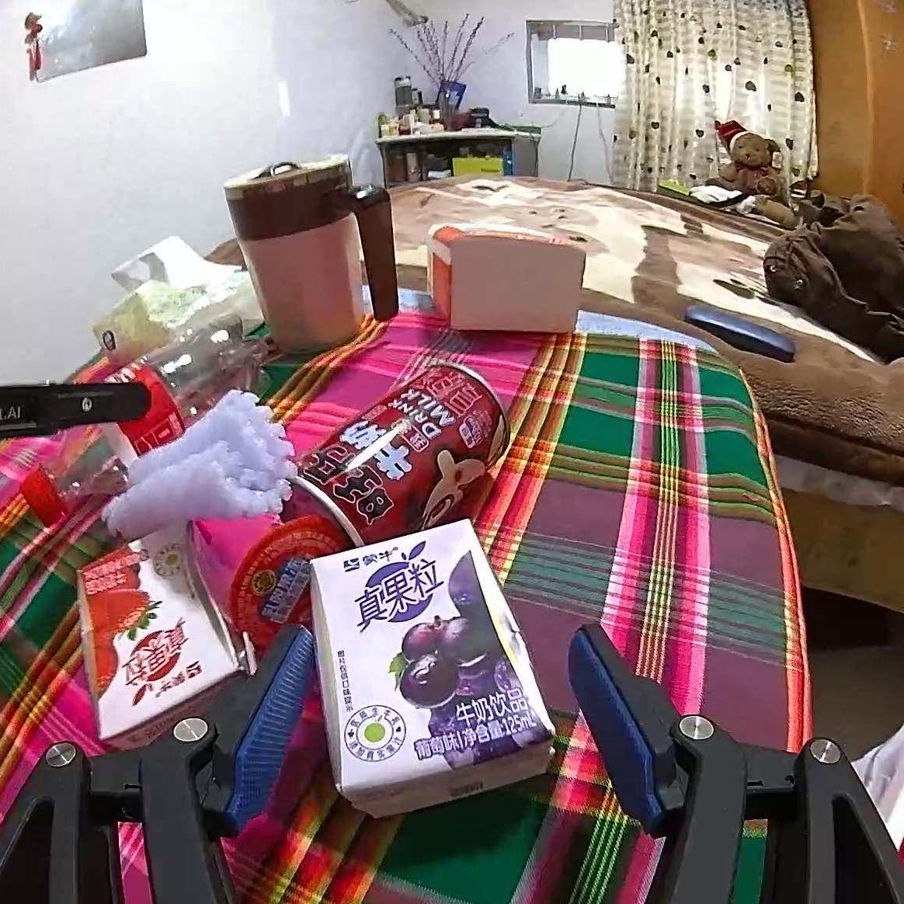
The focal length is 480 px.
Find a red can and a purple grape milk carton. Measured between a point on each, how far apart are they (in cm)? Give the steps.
Red can: at (398, 471), depth ≈ 15.3 cm
Purple grape milk carton: at (432, 706), depth ≈ 10.2 cm
Offset across the image ≈ 5.8 cm
Depth offset = 15.3 - 10.2 = 5.1 cm
Straight-line distance = √(offset across the image² + depth offset²) = √(5.8² + 5.1²) = 7.7 cm
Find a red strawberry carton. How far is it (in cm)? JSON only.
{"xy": [161, 650], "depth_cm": 11.8}
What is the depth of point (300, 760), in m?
0.128
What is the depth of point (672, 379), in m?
0.255
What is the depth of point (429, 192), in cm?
107.4
